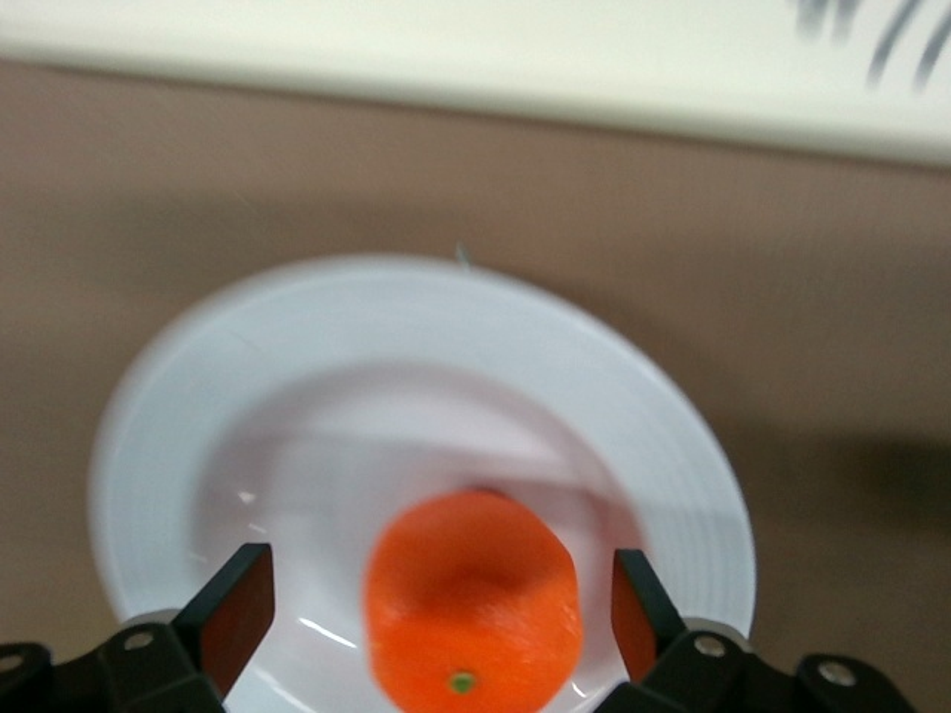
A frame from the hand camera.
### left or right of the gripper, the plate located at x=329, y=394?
Left.

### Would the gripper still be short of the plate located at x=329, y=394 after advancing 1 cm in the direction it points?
Yep.

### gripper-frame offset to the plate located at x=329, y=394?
40 mm to the left / 49 mm up / 30 mm forward.

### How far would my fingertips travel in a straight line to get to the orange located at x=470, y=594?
Approx. 11 mm.

